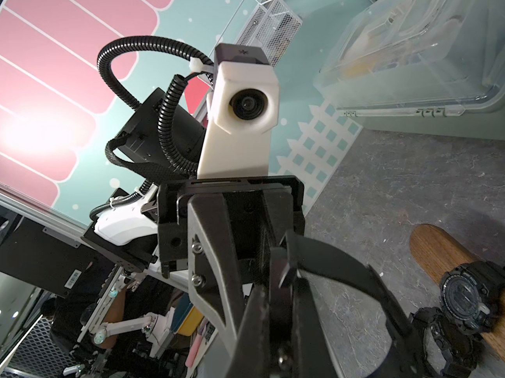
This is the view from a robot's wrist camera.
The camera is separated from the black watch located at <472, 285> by 0.250 m.
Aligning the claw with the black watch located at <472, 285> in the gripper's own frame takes 0.187 m right and 0.126 m down.
